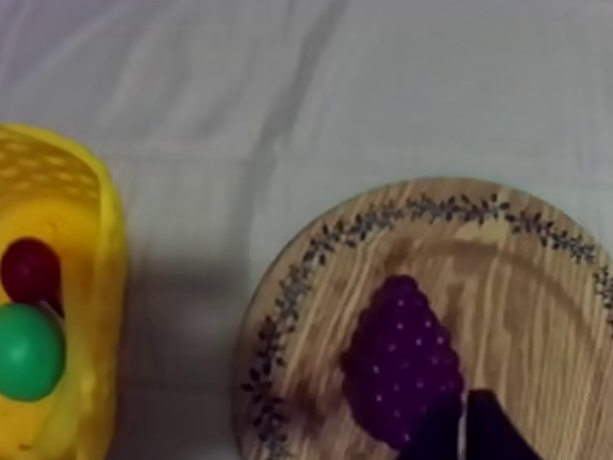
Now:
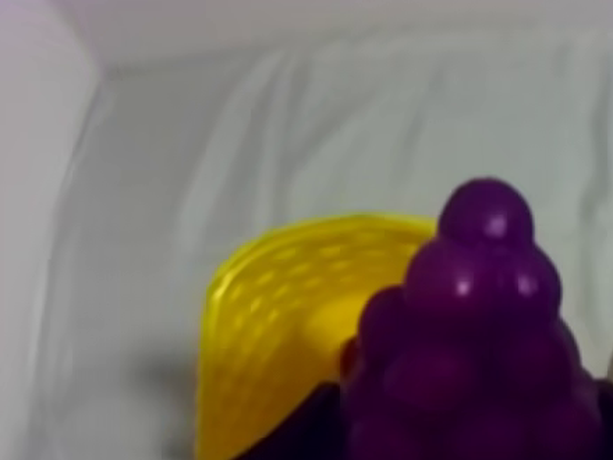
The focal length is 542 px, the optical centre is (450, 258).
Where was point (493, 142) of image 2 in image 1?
[193, 57]
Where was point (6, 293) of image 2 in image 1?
out of view
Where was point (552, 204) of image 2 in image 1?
[229, 125]
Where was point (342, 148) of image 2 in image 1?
[58, 56]
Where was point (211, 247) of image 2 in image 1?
out of view
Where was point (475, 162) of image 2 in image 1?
[168, 76]
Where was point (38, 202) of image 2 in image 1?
out of view
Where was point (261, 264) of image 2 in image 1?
out of view
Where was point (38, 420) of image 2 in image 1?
out of view
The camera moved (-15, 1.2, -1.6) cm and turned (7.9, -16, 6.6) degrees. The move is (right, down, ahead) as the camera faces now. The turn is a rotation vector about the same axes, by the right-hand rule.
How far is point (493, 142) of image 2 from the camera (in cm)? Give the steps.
Match in image 1: (193, 57)
Lens distortion: too large to triangulate
Depth by eye ≈ 47.2 cm
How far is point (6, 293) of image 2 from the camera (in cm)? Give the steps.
Match in image 1: out of view, so can't triangulate
Depth by eye ≈ 38.8 cm
